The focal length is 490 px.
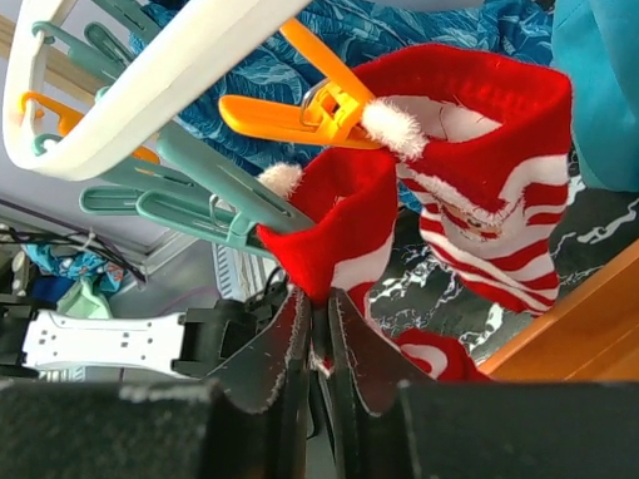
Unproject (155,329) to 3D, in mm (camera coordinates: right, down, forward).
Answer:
(-172, 94, 518)

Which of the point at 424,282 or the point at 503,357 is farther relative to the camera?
the point at 424,282

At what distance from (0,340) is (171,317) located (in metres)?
0.207

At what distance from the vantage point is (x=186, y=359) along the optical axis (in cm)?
50.4

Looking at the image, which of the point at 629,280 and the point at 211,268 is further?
the point at 211,268

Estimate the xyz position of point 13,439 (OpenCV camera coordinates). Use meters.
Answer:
(-0.020, 0.013, 0.032)

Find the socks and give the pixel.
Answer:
(471, 166)

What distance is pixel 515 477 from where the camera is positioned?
0.031m

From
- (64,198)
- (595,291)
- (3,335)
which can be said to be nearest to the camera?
(595,291)

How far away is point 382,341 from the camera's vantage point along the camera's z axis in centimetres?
9.9

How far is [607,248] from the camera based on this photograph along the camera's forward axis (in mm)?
437

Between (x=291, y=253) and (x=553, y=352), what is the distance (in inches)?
9.62

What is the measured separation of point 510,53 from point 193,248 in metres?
0.537

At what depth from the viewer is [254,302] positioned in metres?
0.634

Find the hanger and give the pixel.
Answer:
[199,26]

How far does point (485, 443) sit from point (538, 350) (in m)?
0.302

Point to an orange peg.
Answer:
(295, 113)

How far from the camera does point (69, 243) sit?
773 millimetres

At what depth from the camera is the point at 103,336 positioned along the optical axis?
52.9cm

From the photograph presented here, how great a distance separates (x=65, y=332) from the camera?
21.25 inches
